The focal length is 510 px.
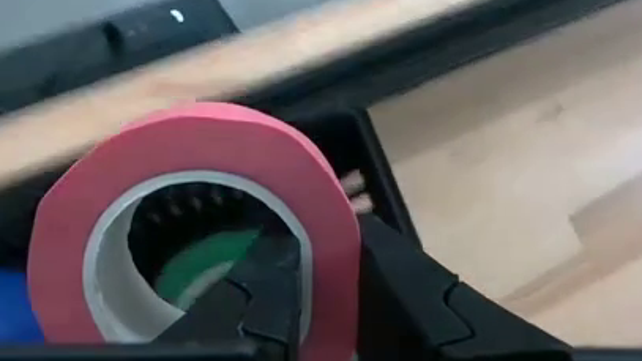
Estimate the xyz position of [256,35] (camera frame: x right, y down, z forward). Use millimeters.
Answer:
(-25, -56, 194)

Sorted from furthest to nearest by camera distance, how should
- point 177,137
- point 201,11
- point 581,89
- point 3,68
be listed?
point 201,11 > point 3,68 > point 581,89 > point 177,137

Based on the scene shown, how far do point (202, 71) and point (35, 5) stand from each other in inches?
40.64

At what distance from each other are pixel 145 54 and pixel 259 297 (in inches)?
20.55

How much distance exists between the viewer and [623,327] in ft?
0.68

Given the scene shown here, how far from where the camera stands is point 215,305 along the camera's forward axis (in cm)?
6.7

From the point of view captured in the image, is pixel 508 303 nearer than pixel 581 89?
Yes

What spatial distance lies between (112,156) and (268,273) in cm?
3.5

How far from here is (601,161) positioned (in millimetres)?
218

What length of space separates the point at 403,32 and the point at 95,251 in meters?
0.14

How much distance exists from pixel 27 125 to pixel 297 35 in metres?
0.10

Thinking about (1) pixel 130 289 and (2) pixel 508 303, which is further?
(2) pixel 508 303

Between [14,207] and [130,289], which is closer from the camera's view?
[130,289]

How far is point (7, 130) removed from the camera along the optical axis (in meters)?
0.17

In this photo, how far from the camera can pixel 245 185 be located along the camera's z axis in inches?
3.51

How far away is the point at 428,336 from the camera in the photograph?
0.06 m

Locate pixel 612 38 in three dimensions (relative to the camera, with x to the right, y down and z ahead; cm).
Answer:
(12.7, -6.2, 23.1)

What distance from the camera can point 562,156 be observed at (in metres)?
0.21

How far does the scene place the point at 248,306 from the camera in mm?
67

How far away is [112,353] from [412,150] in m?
0.17

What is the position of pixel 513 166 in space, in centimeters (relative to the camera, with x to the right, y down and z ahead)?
(7.6, -0.6, 20.9)

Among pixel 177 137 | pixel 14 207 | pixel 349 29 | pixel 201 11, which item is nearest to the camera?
pixel 177 137

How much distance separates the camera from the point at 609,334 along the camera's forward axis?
8.09 inches
